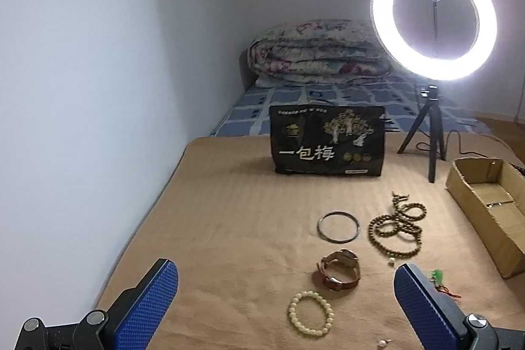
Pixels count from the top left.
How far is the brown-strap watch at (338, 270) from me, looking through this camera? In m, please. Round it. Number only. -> 0.36
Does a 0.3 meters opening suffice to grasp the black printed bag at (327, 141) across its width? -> Yes
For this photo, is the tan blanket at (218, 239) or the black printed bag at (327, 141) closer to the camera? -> tan blanket
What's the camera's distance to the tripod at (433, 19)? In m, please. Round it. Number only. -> 0.37
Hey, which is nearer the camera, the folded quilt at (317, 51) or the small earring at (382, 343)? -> small earring
